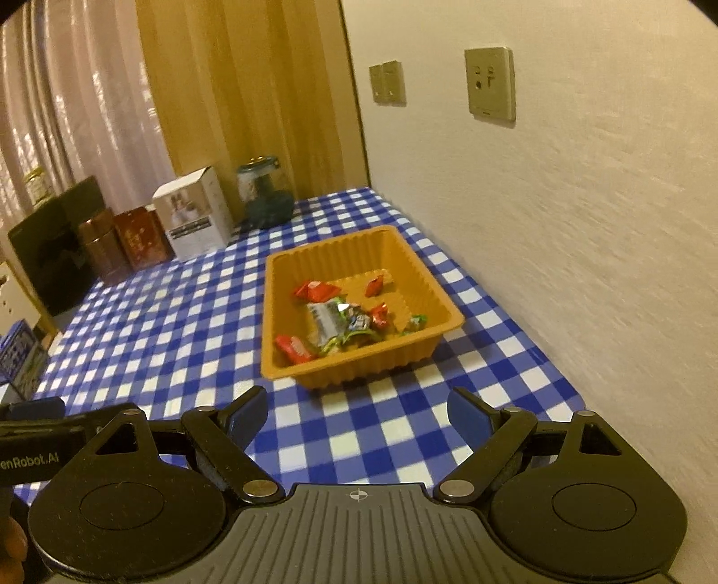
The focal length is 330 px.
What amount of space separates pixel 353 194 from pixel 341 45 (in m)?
0.416

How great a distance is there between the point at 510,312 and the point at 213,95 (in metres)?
0.804

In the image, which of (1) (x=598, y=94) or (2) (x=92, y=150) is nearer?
(1) (x=598, y=94)

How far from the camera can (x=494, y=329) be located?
1.332 ft

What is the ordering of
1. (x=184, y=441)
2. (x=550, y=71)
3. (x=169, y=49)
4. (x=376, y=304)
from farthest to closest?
1. (x=169, y=49)
2. (x=376, y=304)
3. (x=550, y=71)
4. (x=184, y=441)

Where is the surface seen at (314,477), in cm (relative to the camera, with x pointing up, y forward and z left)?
(-16.0, 29.4, 4.0)

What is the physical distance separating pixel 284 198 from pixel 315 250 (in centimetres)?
31.0

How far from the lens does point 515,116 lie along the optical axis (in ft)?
0.922

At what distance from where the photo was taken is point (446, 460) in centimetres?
28.8

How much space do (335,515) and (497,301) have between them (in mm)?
449

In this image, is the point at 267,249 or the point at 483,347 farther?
the point at 267,249

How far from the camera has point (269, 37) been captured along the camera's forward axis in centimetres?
60.0

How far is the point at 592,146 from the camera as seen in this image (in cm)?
20.3

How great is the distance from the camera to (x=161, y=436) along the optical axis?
0.077m

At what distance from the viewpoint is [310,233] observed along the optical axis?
72.4 centimetres

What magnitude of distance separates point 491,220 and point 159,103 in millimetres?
803

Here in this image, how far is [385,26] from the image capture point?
45.3cm

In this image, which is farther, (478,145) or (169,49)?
(169,49)

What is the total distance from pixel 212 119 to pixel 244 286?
1.523 feet

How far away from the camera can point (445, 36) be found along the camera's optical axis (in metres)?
0.320

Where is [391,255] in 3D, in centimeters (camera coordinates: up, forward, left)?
(8.7, 52.6, -5.6)

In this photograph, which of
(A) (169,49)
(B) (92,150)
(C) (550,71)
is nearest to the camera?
(C) (550,71)

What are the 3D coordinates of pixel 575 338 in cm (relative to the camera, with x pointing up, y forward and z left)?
(-2.9, 30.2, -23.3)
